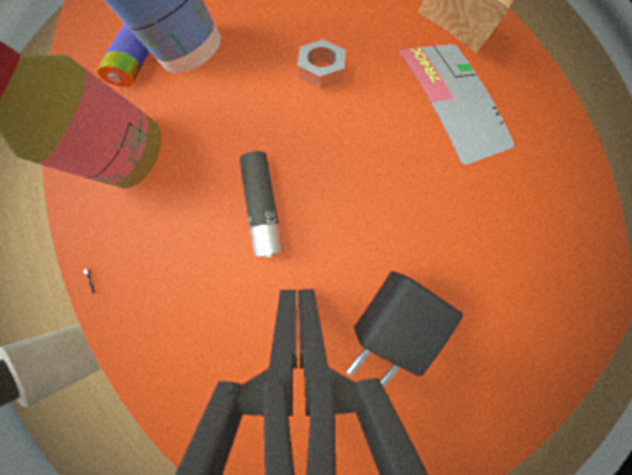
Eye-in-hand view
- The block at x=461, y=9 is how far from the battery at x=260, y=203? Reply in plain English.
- In the real scene, the battery at x=260, y=203 and the block at x=461, y=9 are separated by 19.1 centimetres, point to point.
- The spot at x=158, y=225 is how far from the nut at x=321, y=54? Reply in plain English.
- In the real scene, the nut at x=321, y=54 and the spot at x=158, y=225 are separated by 14.0 centimetres, point to point.
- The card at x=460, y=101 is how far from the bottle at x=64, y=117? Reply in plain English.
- In the real scene, the bottle at x=64, y=117 and the card at x=460, y=101 are separated by 20.9 centimetres, point to point.
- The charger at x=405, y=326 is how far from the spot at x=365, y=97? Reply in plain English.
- In the real scene, the spot at x=365, y=97 and the charger at x=405, y=326 are separated by 12.1 centimetres, point to point.
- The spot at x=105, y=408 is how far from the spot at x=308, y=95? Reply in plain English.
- In the real scene, the spot at x=308, y=95 and the spot at x=105, y=408 are separated by 182.3 centimetres, point to point.
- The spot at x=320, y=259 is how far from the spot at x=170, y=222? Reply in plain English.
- In the real scene, the spot at x=170, y=222 and the spot at x=320, y=259 are separated by 8.7 centimetres, point to point.
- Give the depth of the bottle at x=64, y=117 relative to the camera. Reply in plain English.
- The bottle at x=64, y=117 appears at a camera distance of 5.4 centimetres.
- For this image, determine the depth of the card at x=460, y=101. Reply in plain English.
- The camera sees the card at x=460, y=101 at a depth of 12.6 centimetres.
